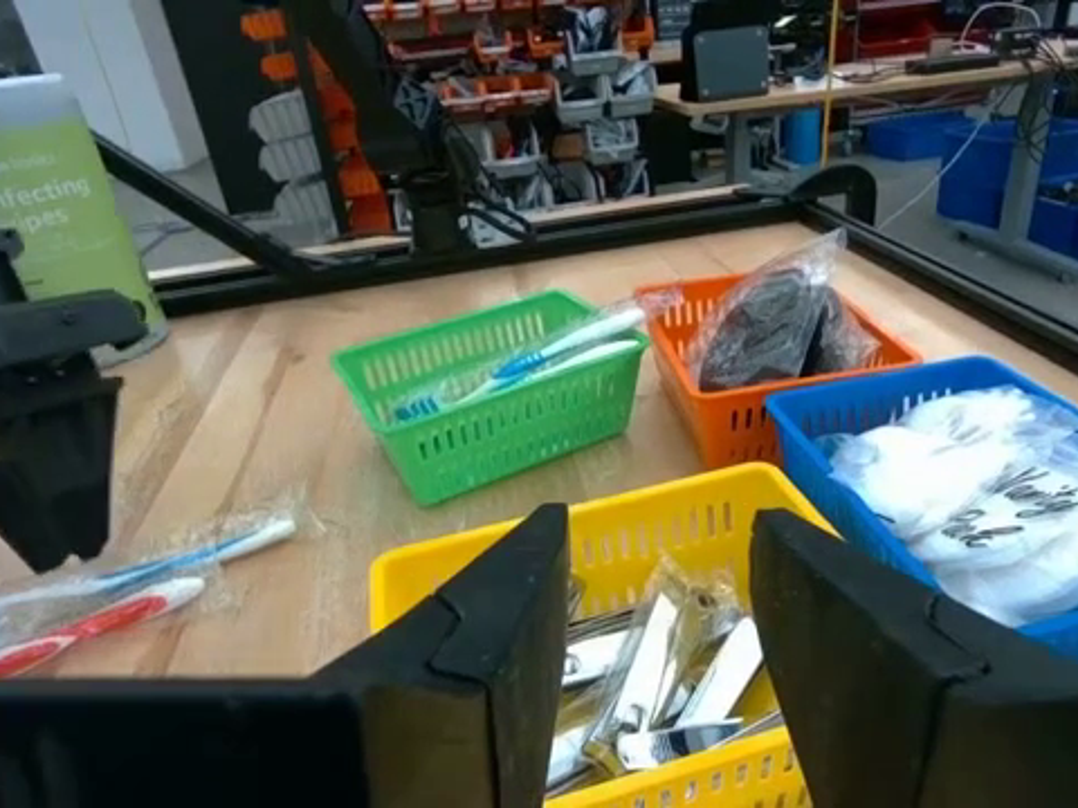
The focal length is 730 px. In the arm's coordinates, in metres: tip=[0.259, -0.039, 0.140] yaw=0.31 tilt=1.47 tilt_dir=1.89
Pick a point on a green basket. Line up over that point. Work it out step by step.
Green basket: at (454, 450)
Where the gripper would land: below the image
Offset right in the image ≈ -0.090 m
Offset up in the image ≈ 0.243 m
Image right, in the arm's axes = (cos(yaw), sin(yaw)) = (cos(0.31), sin(0.31)) = (0.952, 0.305)
Image up, in the arm's axes = (-sin(yaw), cos(yaw)) = (-0.305, 0.952)
Move = offset right × image right + offset up × image up = -0.090 × (0.952, 0.305) + 0.243 × (-0.305, 0.952) = (-0.160, 0.204) m
Goal = tip + move = (0.259, -0.039) + (-0.160, 0.204) = (0.099, 0.165) m
Length of the move = √((-0.160)² + 0.204²) = 0.259 m
Lined up already (within 0.02 m)? 0.259 ≥ 0.02, so no
